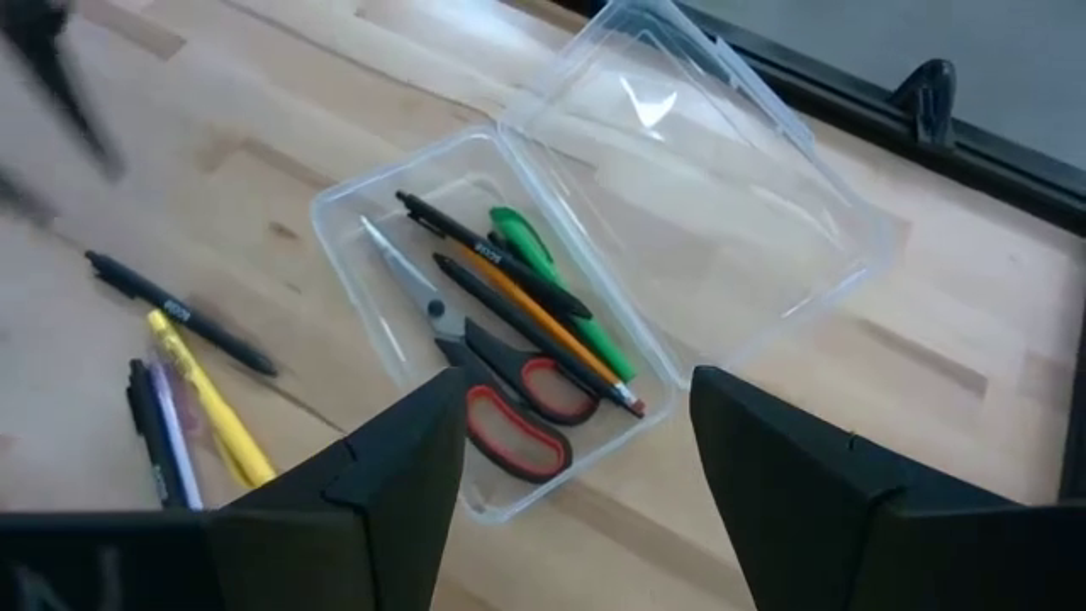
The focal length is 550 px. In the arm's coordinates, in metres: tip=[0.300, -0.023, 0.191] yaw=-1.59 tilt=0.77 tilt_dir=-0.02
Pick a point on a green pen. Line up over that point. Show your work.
Green pen: at (530, 241)
Where the gripper would land: (560, 492)
Offset right in the image ≈ -0.018 m
Offset up in the image ≈ 0.148 m
Image right, in the arm's axes = (cos(yaw), sin(yaw)) = (cos(-1.59), sin(-1.59)) = (-0.019, -1.000)
Image up, in the arm's axes = (-sin(yaw), cos(yaw)) = (1.000, -0.019)
Move = offset right · image right + offset up · image up = -0.018 · (-0.019, -1.000) + 0.148 · (1.000, -0.019) = (0.148, 0.015) m
Goal = tip + move = (0.300, -0.023) + (0.148, 0.015) = (0.448, -0.008) m
Distance to move = √(0.148² + 0.015²) = 0.149 m
Already lined up (within 0.02 m)? 0.149 ≥ 0.02, so no
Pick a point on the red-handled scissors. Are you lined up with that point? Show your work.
Red-handled scissors: at (496, 355)
Where the gripper would land: (560, 492)
Offset right in the image ≈ -0.036 m
Offset up in the image ≈ 0.073 m
Image right, in the arm's axes = (cos(yaw), sin(yaw)) = (cos(-1.59), sin(-1.59)) = (-0.019, -1.000)
Image up, in the arm's axes = (-sin(yaw), cos(yaw)) = (1.000, -0.019)
Move = offset right · image right + offset up · image up = -0.036 · (-0.019, -1.000) + 0.073 · (1.000, -0.019) = (0.074, 0.035) m
Goal = tip + move = (0.300, -0.023) + (0.074, 0.035) = (0.374, 0.012) m
Distance to move = √(0.074² + 0.035²) = 0.082 m
Lined up (within 0.02 m)? 0.082 ≥ 0.02, so no
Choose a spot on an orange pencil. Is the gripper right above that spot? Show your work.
Orange pencil: at (565, 336)
Where the gripper would land: (560, 492)
Offset right in the image ≈ 0.003 m
Offset up in the image ≈ 0.085 m
Image right, in the arm's axes = (cos(yaw), sin(yaw)) = (cos(-1.59), sin(-1.59)) = (-0.019, -1.000)
Image up, in the arm's axes = (-sin(yaw), cos(yaw)) = (1.000, -0.019)
Move = offset right · image right + offset up · image up = 0.003 · (-0.019, -1.000) + 0.085 · (1.000, -0.019) = (0.085, -0.005) m
Goal = tip + move = (0.300, -0.023) + (0.085, -0.005) = (0.385, -0.028) m
Distance to move = √(0.085² + (-0.005)²) = 0.085 m
Lined up (within 0.02 m)? 0.085 ≥ 0.02, so no
